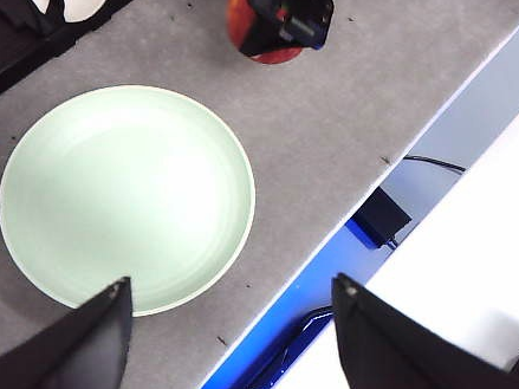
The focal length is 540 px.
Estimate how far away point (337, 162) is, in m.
0.486
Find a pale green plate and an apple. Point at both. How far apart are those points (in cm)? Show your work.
Pale green plate: pixel (128, 181), depth: about 45.3 cm
Apple: pixel (241, 15), depth: about 43.8 cm
Gap across the image: about 16.5 cm
Depth gap = 45.3 - 43.8 = 1.5 cm
Straight-line distance = sqrt(gap across the image^2 + depth gap^2) = sqrt(16.5^2 + 1.5^2) = 16.6 cm
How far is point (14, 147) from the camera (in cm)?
46.6
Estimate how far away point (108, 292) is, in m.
0.119
